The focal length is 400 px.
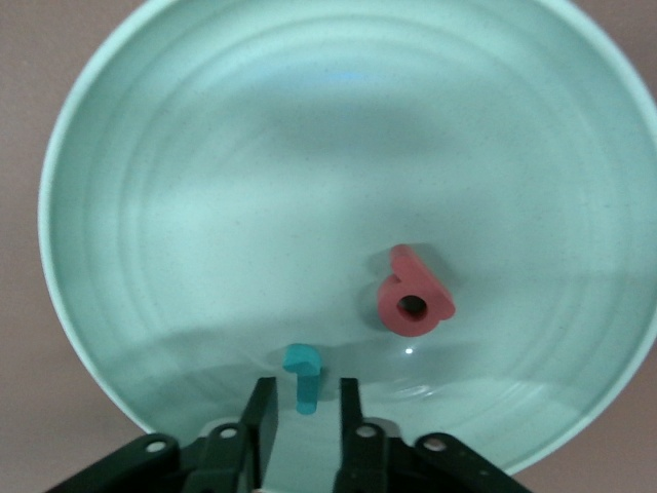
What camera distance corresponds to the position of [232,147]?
129 mm

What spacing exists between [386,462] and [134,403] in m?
0.102

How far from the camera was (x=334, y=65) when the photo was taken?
0.114 metres

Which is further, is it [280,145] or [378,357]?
[378,357]

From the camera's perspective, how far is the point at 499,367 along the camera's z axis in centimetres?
15.5

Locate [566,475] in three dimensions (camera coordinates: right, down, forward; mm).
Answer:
(113, 108, 190)

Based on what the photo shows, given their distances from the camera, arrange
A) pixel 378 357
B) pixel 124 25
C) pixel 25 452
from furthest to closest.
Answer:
pixel 25 452, pixel 378 357, pixel 124 25

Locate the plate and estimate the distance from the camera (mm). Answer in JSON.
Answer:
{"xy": [206, 186], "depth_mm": 134}

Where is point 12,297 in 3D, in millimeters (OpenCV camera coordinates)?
(-130, 19, 161)

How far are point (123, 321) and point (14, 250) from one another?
55 mm

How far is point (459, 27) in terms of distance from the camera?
0.337ft

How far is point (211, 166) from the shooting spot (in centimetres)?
13.1

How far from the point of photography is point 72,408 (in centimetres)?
18.5

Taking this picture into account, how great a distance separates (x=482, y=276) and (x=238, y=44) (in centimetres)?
10.9

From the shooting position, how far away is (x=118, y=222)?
0.131 m

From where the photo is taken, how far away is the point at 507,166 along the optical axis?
126 millimetres

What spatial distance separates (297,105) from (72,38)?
2.84 inches
